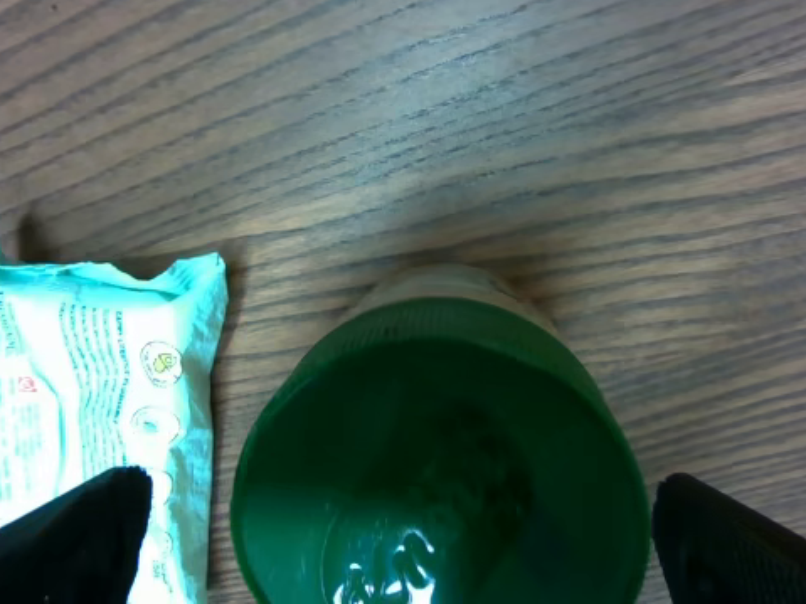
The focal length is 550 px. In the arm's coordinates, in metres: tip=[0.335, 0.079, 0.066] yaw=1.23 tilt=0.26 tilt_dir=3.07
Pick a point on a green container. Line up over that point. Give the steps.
Green container: pixel (443, 453)
Where the gripper would land: (403, 499)
Error right in the image ≈ 0.006 m
Error up in the image ≈ 0.016 m
Image right, in the arm's axes = (cos(yaw), sin(yaw)) = (cos(1.23), sin(1.23)) = (0.334, 0.942)
Image up, in the arm's axes = (-sin(yaw), cos(yaw)) = (-0.942, 0.334)
Move = error right × image right + error up × image up = 0.006 × (0.334, 0.942) + 0.016 × (-0.942, 0.334) = (-0.013, 0.011) m
Goal = tip + move = (0.335, 0.079) + (-0.013, 0.011) = (0.322, 0.090) m
Length of the move = √((-0.013)² + 0.011²) = 0.017 m
Lined up to begin with (within 0.02 m)? 0.017 < 0.02, so yes
